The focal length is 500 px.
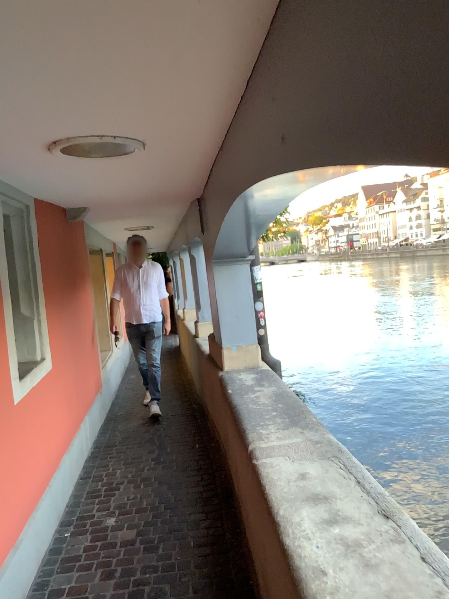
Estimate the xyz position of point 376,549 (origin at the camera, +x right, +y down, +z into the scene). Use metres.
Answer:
(0.43, 0.72, 1.40)

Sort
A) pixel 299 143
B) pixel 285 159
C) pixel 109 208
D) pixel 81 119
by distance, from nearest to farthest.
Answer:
1. pixel 299 143
2. pixel 285 159
3. pixel 81 119
4. pixel 109 208

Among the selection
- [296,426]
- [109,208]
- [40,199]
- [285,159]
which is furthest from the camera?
[109,208]

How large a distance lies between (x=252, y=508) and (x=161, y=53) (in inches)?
65.9

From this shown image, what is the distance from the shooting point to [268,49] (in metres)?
1.14

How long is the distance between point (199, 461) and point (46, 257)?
190 cm

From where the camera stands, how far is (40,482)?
286 cm

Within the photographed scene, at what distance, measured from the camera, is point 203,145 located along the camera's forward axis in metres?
2.08

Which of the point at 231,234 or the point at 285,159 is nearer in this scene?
the point at 285,159

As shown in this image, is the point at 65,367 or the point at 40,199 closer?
the point at 40,199

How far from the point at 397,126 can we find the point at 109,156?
1.85 meters

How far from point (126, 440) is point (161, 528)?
1630 millimetres

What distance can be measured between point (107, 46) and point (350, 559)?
4.71ft

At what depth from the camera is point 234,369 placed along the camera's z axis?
379 cm

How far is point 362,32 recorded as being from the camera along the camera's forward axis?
2.00 feet

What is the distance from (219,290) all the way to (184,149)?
1.84m

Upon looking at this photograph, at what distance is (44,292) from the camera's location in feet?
11.1

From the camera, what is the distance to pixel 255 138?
1.45 metres

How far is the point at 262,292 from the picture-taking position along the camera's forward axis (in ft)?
13.7

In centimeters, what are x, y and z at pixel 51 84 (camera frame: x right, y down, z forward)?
(-45, -55, 131)

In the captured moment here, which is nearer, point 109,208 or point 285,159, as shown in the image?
point 285,159

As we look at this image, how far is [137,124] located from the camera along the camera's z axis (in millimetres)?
1744

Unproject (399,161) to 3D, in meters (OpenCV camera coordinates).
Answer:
(0.20, -0.15, 0.56)
